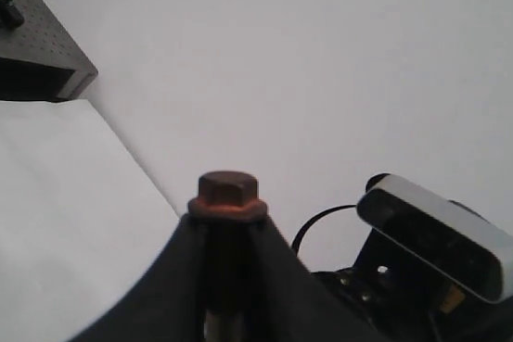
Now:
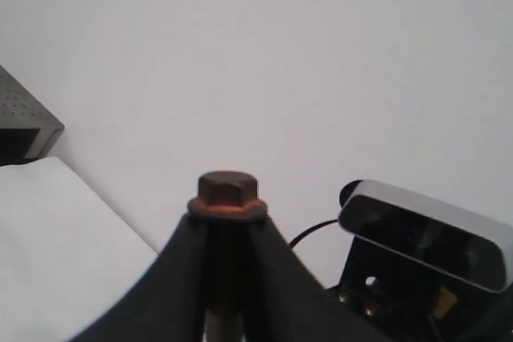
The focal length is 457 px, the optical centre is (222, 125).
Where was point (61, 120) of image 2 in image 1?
[95, 64]
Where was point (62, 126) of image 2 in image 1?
[96, 71]
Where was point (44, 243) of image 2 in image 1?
[69, 181]
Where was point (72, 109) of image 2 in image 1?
[108, 56]
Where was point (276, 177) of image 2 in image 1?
[303, 153]
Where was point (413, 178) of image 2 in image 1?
[442, 175]
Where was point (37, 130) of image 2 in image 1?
[72, 71]
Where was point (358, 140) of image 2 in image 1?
[393, 129]
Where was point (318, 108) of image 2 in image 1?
[357, 91]
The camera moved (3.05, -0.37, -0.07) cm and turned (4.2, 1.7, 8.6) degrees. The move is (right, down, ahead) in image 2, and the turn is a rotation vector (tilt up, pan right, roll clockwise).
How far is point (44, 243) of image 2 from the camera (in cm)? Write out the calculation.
Match in image 1: (69, 181)
Lens distortion: small
Without the rotation = (69, 181) rotated by (-4.2, -1.7, -8.6) degrees = (65, 240)
Shift in x = 65 - 44 = 21 px
Pixels from centre = 65 - 222 = -157 px
Depth = (focal length * move right - pixels from centre * move ahead) / shift = (457 * 3.05 - (-157) * (-0.07)) / 21 = (1393.85 - 10.99) / 21 = 1382.86 / 21 = 65.9 cm
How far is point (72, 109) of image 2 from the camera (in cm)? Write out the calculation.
Match in image 1: (108, 56)
Lens distortion: small
Without the rotation = (108, 56) rotated by (-4.2, -1.7, -8.6) degrees = (88, 108)
Shift in x = 88 - 72 = 16 px
Pixels from centre = 88 - 222 = -134 px
Depth = (focal length * move right - pixels from centre * move ahead) / shift = (457 * 3.05 - (-134) * (-0.07)) / 16 = (1393.85 - 9.38) / 16 = 1384.47 / 16 = 86.5 cm
